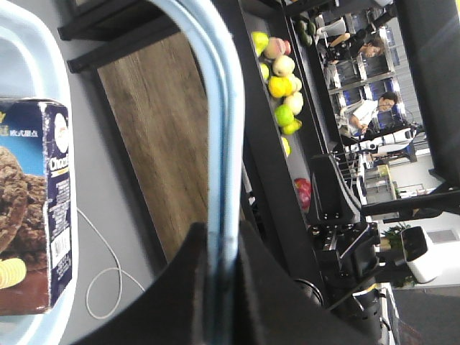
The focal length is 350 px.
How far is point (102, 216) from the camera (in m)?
1.332
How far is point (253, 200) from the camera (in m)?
1.210
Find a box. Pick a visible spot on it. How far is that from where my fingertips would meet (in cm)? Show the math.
Where the fingertips would meet: at (222, 245), depth ~ 12.0 cm
Box: at (36, 253), depth ~ 19.8 cm
Forward = object depth - fingertip depth = 19.8 - 12.0 = 7.8 cm
Right of the fingertips ~ -10.2 cm
Down from the fingertips ~ 2.3 cm
Total distance = sqrt(forward**2 + right**2 + down**2) = sqrt(7.8**2 + (-10.2)**2 + 2.3**2) = 13.0 cm
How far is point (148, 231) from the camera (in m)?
1.469
